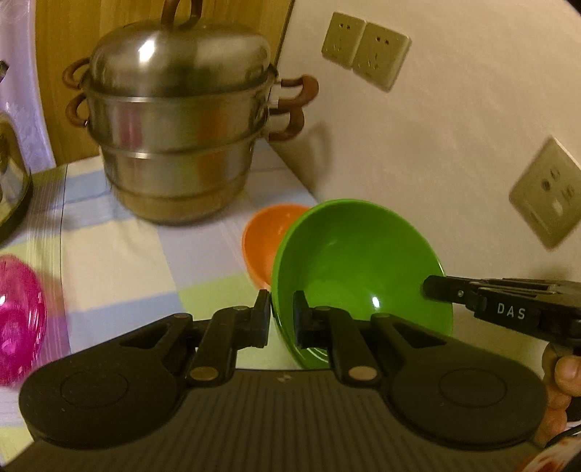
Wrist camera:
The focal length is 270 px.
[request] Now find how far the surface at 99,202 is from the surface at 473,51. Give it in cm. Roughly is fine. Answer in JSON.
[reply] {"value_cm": 59}
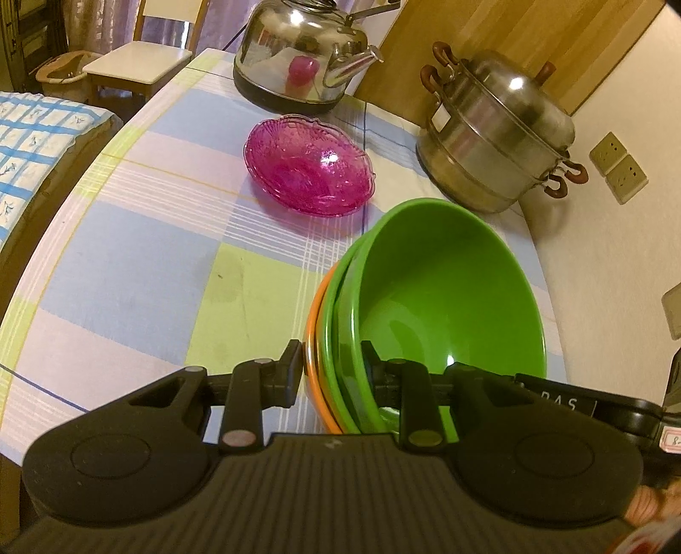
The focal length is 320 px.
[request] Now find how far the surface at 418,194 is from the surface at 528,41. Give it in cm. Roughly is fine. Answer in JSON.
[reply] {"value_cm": 47}
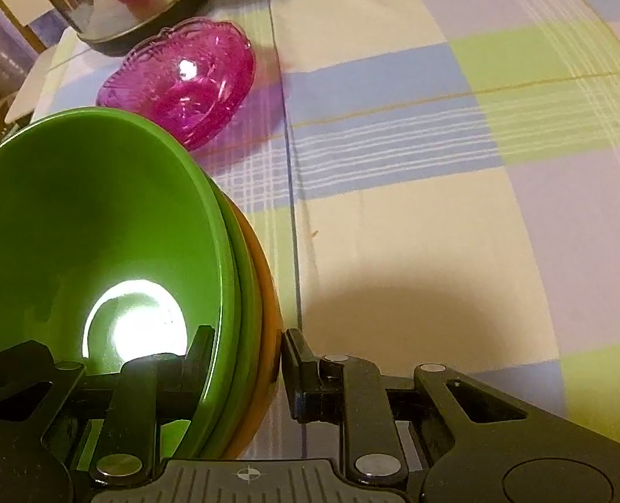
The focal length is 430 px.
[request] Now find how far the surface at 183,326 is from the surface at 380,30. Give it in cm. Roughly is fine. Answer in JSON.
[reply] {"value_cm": 37}
